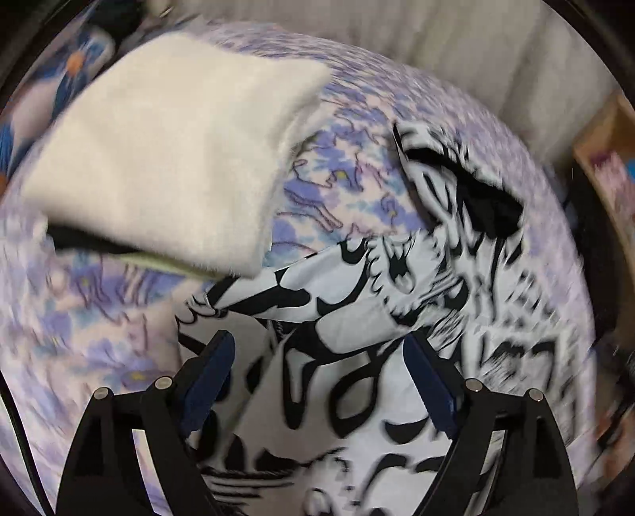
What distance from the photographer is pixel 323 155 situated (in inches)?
11.20

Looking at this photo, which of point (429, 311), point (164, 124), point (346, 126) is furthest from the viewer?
point (346, 126)

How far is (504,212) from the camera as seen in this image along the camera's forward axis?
0.286 metres

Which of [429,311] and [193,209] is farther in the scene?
[429,311]

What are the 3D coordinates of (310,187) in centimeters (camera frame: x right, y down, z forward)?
(-0.6, -9.1, 26.1)

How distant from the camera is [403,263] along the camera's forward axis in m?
0.235

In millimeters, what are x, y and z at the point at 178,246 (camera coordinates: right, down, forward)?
(-94, -16, 148)

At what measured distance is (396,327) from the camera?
0.677 feet

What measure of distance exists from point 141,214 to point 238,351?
122mm

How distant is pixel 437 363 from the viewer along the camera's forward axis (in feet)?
0.267

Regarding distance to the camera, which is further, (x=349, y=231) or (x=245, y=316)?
(x=349, y=231)

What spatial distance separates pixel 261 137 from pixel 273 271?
10.5 centimetres

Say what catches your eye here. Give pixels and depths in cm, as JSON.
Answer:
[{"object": "folded cream fleece", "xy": [171, 155], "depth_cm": 14.6}]

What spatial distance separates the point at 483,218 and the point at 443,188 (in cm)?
7.9

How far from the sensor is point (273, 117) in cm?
17.1

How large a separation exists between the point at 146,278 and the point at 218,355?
0.151m

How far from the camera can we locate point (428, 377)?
0.271 ft

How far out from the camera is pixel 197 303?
0.165m
